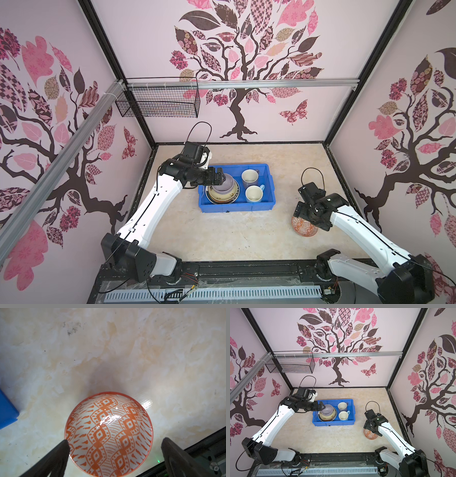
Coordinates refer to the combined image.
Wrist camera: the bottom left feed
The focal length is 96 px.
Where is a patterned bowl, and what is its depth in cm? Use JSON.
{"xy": [109, 420], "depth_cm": 17.4}
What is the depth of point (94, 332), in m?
0.161
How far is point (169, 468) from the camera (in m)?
0.083
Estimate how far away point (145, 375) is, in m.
0.174
